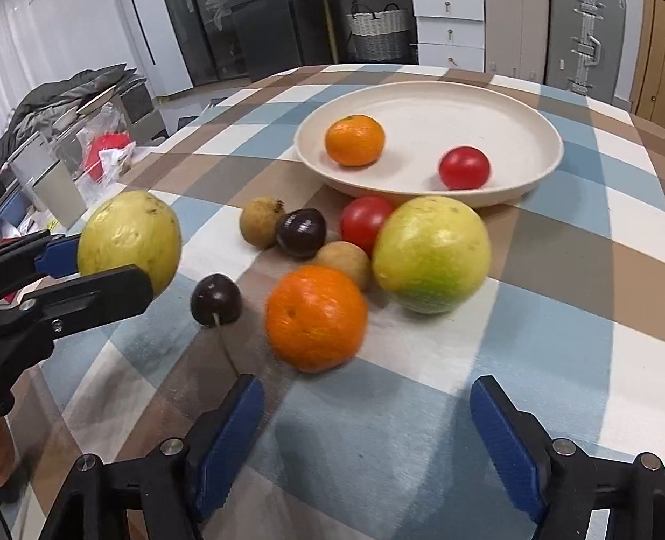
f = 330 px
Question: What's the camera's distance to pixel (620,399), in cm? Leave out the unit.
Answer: 10.1

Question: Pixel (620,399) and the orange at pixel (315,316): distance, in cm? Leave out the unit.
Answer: 14.8

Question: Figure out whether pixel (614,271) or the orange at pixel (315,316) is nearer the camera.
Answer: orange at pixel (315,316)

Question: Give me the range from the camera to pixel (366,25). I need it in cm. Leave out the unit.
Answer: 155.1

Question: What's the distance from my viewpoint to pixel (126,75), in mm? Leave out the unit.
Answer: 1365

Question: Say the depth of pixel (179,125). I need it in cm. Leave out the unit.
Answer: 183.5

